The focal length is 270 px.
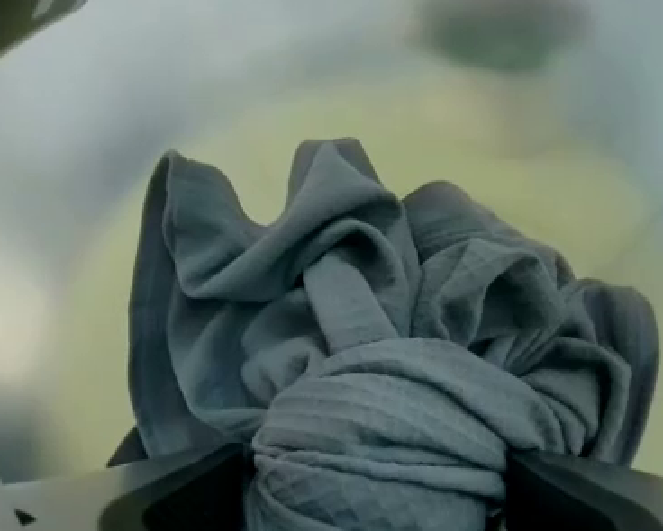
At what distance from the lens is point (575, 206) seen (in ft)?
0.559

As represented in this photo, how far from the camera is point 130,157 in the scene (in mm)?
390

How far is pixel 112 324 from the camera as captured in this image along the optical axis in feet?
0.901

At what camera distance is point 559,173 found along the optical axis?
0.597ft

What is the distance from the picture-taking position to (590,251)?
156 millimetres

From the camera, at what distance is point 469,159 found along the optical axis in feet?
0.699

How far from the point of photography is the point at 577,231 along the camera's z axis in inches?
6.48
